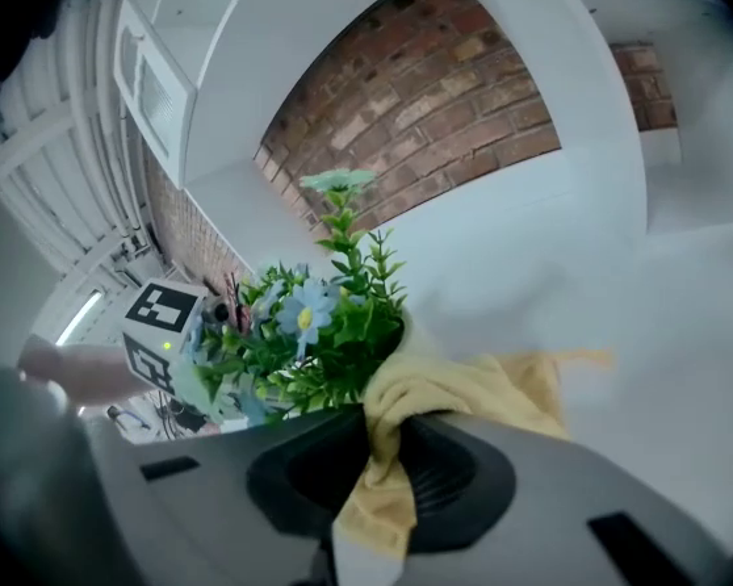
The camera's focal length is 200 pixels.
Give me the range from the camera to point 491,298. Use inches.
7.6 in
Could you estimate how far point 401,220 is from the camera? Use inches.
19.0 in
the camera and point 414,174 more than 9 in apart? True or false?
True
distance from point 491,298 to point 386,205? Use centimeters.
45.2 cm
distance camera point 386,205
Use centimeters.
55.4 cm
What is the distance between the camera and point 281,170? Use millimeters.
624 mm
